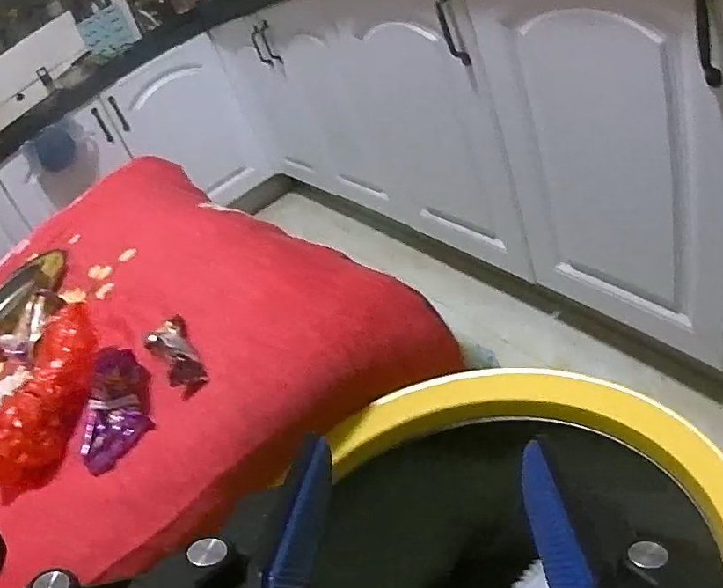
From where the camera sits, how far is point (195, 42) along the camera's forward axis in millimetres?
1604

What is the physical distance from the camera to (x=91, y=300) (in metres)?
0.45

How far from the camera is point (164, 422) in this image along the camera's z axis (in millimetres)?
285

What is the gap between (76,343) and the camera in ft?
1.08

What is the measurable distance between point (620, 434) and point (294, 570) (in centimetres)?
21.5

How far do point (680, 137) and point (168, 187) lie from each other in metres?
0.61

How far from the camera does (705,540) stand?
193 millimetres

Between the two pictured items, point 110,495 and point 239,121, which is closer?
point 110,495

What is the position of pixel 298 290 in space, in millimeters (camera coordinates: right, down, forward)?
(-39, -3, 338)

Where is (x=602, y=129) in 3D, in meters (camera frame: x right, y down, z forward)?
(0.298, -0.211, 0.609)

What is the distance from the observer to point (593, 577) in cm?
6.7

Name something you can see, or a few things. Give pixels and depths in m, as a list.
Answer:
- yellow-rimmed bin (712,473): 0.196 m

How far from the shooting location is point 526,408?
280 millimetres

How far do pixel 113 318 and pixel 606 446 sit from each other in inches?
14.55

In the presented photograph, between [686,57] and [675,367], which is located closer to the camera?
[686,57]

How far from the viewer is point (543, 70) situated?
2.069ft

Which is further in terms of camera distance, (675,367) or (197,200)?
(675,367)

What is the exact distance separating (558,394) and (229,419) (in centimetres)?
17.5
